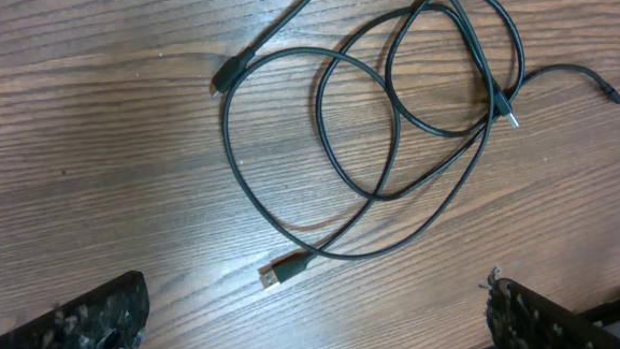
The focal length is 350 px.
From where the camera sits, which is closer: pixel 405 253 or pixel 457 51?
pixel 457 51

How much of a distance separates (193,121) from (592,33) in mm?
342

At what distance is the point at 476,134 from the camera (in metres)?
0.294

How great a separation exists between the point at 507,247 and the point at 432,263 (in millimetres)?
89

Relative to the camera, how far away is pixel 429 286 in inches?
13.67

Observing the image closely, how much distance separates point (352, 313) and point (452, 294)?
112 mm

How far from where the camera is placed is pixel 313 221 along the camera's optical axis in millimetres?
289

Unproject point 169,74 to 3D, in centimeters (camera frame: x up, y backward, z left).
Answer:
(6.4, -22.6, 9.0)

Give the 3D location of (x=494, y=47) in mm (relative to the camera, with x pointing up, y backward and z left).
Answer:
(103, -275, -150)

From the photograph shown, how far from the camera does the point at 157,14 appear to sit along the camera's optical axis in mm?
213

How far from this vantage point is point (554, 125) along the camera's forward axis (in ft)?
1.038

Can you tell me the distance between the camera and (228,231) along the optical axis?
0.274 meters

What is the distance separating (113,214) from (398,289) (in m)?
0.255

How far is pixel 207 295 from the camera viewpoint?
0.289 m

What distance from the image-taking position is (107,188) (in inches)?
9.51

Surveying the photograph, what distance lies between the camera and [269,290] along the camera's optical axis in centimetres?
30.2

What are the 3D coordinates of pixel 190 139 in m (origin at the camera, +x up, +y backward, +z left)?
(0.024, -0.243, 0.082)

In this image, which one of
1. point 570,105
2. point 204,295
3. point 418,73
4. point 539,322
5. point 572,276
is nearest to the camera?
point 539,322

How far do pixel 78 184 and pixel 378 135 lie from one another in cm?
21.6

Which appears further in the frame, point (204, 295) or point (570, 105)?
point (570, 105)

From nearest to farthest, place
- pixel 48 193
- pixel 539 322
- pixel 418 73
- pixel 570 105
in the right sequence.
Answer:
pixel 539 322 → pixel 48 193 → pixel 418 73 → pixel 570 105

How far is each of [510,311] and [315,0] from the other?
216 millimetres
